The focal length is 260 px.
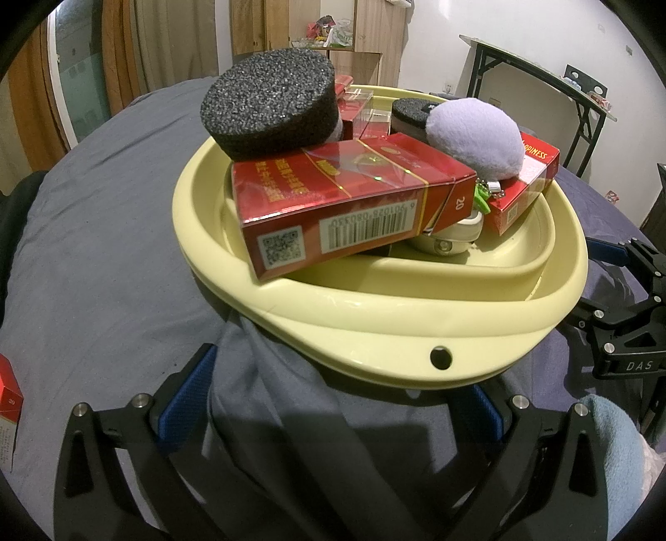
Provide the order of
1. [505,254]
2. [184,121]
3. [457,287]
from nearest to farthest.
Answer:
1. [457,287]
2. [505,254]
3. [184,121]

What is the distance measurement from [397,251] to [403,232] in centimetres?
3.4

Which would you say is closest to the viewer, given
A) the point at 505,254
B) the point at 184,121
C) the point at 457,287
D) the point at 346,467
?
the point at 346,467

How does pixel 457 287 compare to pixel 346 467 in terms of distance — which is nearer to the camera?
pixel 346 467

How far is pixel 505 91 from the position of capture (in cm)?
116.8

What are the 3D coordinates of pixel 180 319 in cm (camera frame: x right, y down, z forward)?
(-7.0, 2.3, 10.2)

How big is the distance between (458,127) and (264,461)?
0.159 meters

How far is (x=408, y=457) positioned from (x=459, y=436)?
23 millimetres

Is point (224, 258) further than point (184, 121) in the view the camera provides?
No

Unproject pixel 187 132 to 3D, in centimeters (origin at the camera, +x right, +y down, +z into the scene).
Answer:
(-16.4, -15.9, 22.5)

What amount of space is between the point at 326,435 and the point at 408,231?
7.3 centimetres

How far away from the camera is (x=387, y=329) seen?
2.61 inches

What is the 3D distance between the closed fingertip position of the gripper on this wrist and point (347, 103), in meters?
0.140

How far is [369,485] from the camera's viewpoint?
0.197ft

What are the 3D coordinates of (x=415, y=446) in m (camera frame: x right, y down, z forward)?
(0.032, 0.066, 0.075)

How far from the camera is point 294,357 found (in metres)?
0.082

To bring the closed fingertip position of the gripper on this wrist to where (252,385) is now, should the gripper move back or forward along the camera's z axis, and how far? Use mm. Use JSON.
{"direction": "back", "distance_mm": 43}

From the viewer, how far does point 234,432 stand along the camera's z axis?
0.077 meters

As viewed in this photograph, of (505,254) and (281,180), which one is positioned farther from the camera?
(505,254)

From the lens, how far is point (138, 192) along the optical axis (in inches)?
6.32

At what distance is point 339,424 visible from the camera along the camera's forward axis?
75mm

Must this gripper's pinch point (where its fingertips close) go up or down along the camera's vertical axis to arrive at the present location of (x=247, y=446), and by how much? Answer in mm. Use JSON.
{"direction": "down", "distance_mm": 29}

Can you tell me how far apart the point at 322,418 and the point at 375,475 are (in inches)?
1.13

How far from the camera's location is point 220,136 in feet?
0.266

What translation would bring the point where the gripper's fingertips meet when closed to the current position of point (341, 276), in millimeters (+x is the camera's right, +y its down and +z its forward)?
(4, -33, -43)

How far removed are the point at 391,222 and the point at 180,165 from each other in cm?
20.2

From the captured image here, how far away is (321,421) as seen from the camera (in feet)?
0.242
